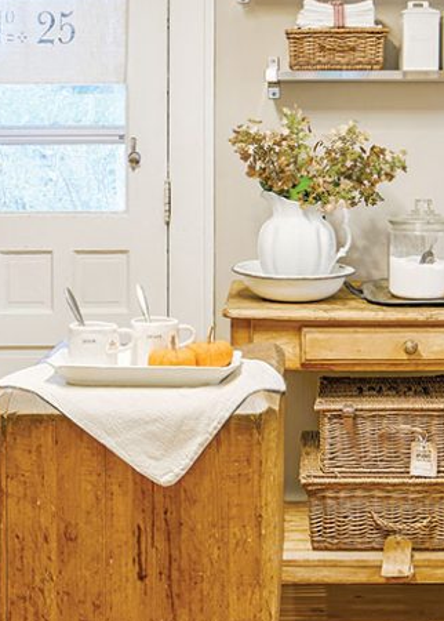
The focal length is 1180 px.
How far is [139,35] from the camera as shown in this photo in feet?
11.4

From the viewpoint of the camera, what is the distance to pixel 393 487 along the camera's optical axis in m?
3.05

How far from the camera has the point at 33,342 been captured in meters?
3.58

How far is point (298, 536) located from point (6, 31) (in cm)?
168

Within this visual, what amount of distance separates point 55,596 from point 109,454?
241 mm

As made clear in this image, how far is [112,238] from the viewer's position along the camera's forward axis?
11.6ft

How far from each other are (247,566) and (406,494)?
1.29 meters

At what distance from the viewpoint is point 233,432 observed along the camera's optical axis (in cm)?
181

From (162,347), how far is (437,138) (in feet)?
5.55

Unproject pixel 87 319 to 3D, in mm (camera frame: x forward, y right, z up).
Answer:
(3681, -412, -26)

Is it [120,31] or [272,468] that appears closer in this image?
[272,468]

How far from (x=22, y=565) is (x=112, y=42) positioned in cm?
200

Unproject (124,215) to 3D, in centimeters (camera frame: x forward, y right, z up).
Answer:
(352, -29, 28)

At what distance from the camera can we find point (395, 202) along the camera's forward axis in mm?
3476

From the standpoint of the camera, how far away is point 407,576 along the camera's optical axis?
2.96 m

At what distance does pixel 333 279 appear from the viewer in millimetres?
3113

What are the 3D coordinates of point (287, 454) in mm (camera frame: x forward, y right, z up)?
(3554, 197, -429)

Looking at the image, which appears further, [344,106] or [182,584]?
[344,106]

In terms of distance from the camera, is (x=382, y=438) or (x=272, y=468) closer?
(x=272, y=468)

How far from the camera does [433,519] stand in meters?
3.06

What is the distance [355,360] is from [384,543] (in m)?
0.48
